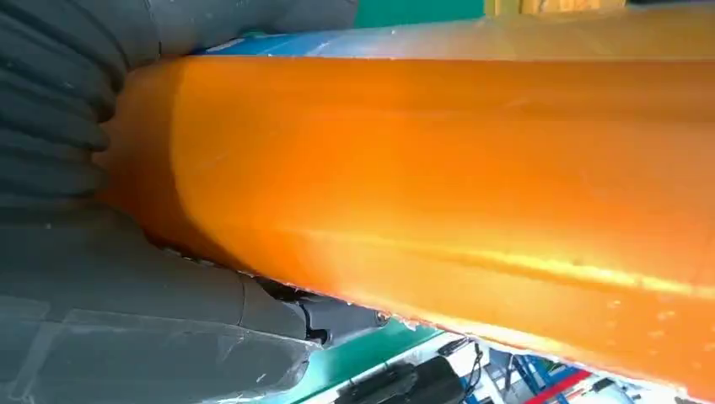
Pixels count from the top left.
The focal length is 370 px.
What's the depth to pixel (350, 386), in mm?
Roughly 780 mm.
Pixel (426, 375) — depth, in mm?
Roughly 864 mm.
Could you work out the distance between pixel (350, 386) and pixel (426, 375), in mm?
Roughly 198 mm.
